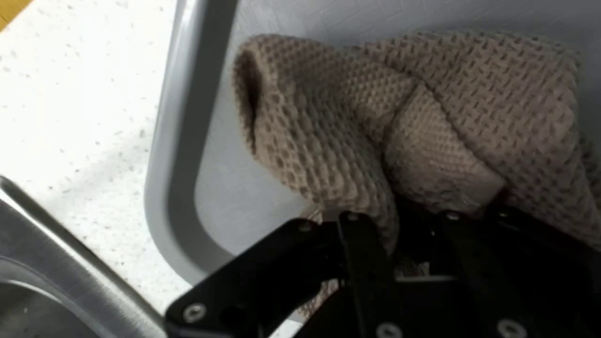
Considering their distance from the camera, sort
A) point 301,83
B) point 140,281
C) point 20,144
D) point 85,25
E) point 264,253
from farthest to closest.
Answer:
1. point 140,281
2. point 20,144
3. point 85,25
4. point 301,83
5. point 264,253

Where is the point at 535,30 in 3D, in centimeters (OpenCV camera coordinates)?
(10.2, -5.9, 15.1)

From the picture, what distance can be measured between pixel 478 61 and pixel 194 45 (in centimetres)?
11.5

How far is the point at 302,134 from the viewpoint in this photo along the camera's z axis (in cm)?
12.6

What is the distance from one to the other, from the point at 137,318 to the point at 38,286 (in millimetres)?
62

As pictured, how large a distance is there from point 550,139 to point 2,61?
0.784ft

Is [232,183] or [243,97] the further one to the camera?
[232,183]

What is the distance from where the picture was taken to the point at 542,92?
0.127 metres

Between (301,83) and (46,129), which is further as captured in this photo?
(46,129)

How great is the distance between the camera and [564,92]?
12.4cm

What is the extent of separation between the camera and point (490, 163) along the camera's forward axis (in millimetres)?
132

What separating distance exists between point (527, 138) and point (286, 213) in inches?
4.47

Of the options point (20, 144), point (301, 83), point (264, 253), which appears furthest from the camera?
point (20, 144)

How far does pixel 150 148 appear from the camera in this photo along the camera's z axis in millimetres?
160

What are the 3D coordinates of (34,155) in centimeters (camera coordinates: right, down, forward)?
(-14.0, -0.5, 17.9)

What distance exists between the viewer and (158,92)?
6.53 inches

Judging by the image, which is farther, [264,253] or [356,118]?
[356,118]

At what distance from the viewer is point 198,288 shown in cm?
9.1

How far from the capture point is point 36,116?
0.172 metres

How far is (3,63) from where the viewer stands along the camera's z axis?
0.163m

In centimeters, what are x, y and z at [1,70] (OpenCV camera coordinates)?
(-14.5, -4.5, 16.4)

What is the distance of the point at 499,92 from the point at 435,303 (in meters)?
0.090
